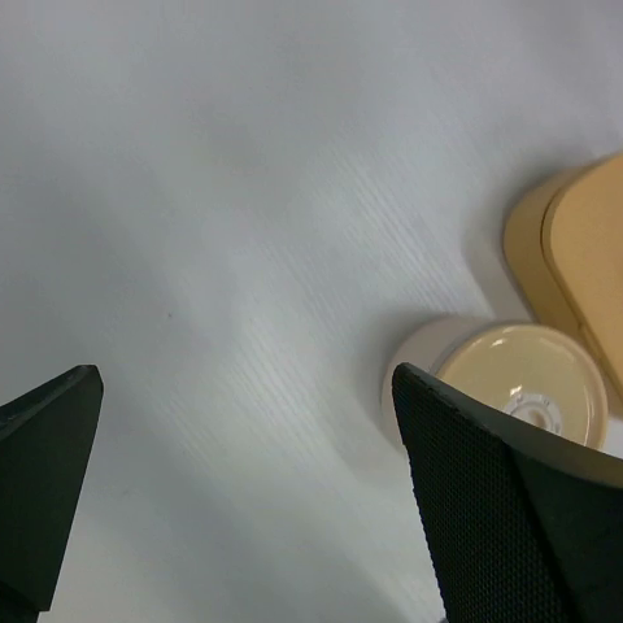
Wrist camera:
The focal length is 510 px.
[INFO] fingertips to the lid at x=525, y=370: 223mm
